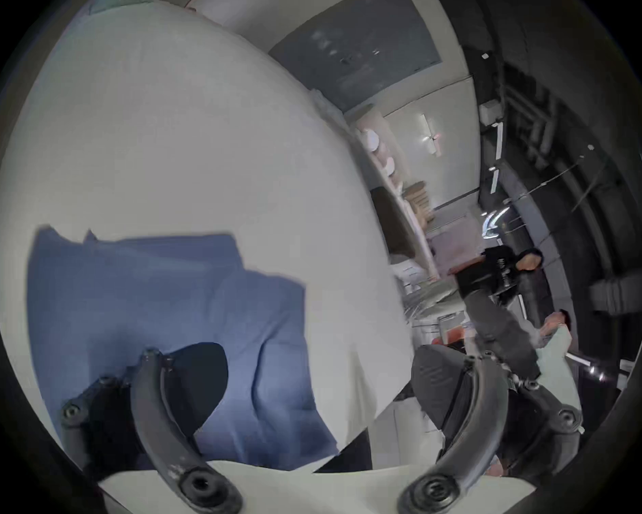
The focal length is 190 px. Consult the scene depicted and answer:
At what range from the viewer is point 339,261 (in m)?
0.358

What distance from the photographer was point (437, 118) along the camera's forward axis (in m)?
2.387

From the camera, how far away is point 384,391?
0.347 meters

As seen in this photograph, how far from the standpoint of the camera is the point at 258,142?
26.7 cm

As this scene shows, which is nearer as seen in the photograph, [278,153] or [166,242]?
[166,242]

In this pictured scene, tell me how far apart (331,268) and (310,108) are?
718 mm

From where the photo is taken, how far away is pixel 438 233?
6045 millimetres

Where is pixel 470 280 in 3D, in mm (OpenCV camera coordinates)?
(1194, 186, 1241)

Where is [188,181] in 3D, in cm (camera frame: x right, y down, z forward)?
(-12.8, -7.3, 15.0)

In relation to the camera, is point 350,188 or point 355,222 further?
point 350,188

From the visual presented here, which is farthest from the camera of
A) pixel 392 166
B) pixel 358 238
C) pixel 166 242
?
pixel 392 166

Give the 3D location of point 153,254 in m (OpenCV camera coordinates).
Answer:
(-0.125, -0.001, 0.108)

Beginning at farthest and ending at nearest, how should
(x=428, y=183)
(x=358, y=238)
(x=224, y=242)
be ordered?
(x=428, y=183) → (x=358, y=238) → (x=224, y=242)

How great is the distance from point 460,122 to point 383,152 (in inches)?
74.92

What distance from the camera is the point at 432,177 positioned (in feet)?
12.362

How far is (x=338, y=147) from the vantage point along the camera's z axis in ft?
2.434

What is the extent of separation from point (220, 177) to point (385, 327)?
47.6 cm

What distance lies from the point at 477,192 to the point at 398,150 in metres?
3.497

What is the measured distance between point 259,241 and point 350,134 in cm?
98.9

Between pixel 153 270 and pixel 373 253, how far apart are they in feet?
1.757

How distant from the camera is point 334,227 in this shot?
0.388 m

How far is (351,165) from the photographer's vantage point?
804 mm

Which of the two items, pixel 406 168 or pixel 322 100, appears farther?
pixel 406 168
